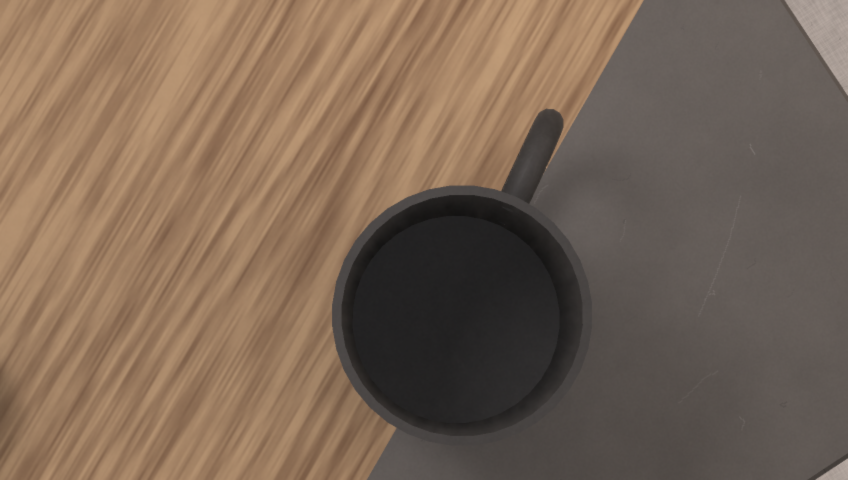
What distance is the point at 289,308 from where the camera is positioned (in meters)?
0.725

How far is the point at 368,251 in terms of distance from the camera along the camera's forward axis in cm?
66.8

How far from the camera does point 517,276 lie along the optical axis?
721 mm

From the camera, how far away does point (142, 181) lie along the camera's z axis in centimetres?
72.7

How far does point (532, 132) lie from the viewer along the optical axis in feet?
2.104

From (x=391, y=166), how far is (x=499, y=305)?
66 millimetres

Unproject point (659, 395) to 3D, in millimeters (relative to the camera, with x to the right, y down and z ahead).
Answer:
(87, 58, 724)

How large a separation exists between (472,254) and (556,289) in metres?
0.034

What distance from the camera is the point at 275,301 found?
28.54 inches

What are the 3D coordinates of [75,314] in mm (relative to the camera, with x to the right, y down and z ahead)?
(-129, 28, 724)

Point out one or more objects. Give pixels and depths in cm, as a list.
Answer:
- mug [465, 307]: 72.1 cm

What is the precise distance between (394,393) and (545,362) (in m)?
0.057

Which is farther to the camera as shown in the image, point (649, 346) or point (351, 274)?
point (649, 346)

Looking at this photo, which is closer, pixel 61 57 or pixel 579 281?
pixel 579 281

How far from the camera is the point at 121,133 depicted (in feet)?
2.389

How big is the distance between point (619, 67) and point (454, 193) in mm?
137

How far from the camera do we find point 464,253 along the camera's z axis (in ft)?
2.368
